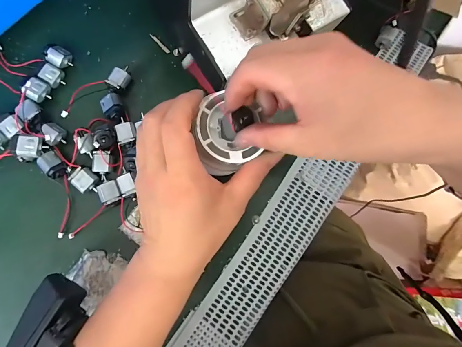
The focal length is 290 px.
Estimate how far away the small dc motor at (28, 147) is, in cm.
25.5
